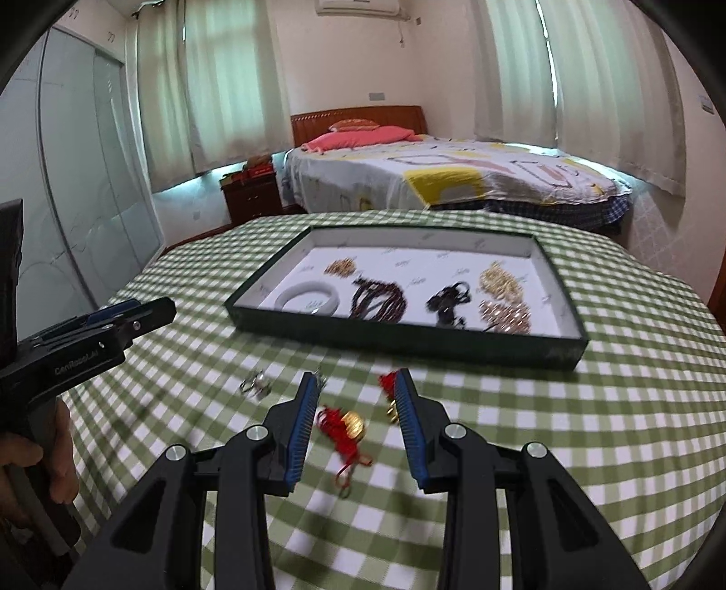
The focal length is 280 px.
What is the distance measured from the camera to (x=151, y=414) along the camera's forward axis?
0.635 ft

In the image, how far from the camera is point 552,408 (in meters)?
0.154

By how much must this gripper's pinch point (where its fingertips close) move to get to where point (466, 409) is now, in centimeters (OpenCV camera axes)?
(7.6, 3.1, 4.3)

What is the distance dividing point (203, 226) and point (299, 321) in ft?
8.542

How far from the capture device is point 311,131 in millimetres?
2125

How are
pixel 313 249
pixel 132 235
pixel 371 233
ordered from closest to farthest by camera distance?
pixel 371 233 → pixel 313 249 → pixel 132 235

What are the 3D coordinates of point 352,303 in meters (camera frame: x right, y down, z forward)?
(-0.001, -0.008, 0.268)

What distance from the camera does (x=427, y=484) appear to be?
64 mm

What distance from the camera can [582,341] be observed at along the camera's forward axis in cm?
15.4

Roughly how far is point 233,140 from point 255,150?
238 millimetres

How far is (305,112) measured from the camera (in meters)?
2.062

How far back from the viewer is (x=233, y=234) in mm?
581

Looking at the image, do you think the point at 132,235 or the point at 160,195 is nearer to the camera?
the point at 132,235

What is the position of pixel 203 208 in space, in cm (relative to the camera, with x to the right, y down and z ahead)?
(-139.6, -95.9, 218.3)

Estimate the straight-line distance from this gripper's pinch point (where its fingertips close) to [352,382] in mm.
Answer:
80

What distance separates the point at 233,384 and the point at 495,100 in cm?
227.9

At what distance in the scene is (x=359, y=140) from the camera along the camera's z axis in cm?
186.8

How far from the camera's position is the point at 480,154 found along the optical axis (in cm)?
94.7

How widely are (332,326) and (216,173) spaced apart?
2.524 metres

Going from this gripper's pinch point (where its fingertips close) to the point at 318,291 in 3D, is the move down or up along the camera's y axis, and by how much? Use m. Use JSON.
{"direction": "up", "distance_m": 0.060}

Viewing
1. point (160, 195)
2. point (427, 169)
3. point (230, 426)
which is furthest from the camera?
point (160, 195)

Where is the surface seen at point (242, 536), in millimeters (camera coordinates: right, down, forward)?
(-23, 47, 40)

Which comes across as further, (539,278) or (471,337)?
(539,278)

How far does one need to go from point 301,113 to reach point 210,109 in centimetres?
85.1

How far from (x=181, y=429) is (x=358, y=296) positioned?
0.671ft

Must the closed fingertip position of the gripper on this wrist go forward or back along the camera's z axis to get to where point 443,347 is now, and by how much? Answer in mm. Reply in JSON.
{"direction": "forward", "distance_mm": 72}

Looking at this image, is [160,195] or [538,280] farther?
[160,195]
